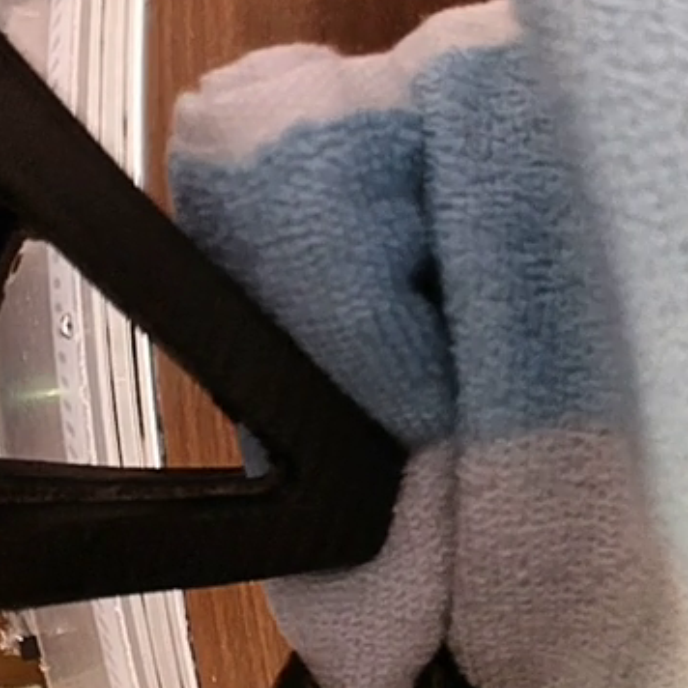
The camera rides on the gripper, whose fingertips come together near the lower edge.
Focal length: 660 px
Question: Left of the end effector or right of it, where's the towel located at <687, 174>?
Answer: right

